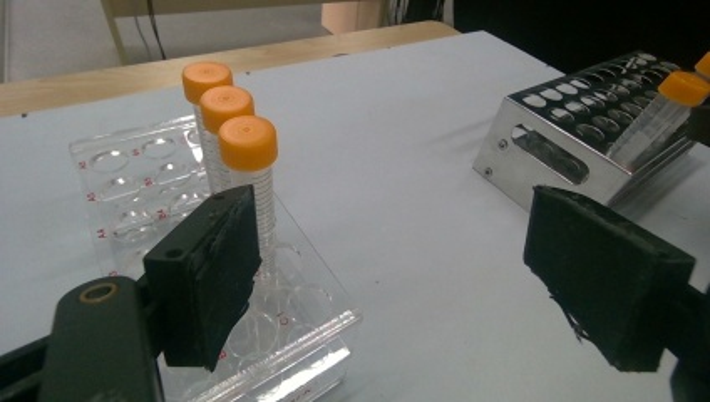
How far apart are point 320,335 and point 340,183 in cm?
17.1

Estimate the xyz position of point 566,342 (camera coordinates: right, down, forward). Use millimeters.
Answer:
(131, 87, 222)

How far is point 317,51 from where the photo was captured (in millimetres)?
506

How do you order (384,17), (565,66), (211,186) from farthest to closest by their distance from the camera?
(384,17) > (565,66) > (211,186)

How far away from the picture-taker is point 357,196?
0.287 metres

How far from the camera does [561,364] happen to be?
0.695 feet

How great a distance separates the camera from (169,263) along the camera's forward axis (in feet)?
0.202

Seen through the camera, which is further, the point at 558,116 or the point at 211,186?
the point at 558,116

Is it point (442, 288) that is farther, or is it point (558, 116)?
point (558, 116)

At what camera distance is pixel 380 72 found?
1.433 ft

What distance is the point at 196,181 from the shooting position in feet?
0.597

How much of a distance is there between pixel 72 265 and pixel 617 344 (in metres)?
0.265

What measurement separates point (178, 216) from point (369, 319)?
12.1 cm

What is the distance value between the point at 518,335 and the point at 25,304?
0.282m

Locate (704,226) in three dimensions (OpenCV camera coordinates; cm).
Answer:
(30.3, 2.2, 31.3)

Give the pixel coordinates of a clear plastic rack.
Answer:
[133, 183]

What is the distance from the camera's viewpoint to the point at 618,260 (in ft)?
0.225

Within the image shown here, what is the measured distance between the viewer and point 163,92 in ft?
1.157
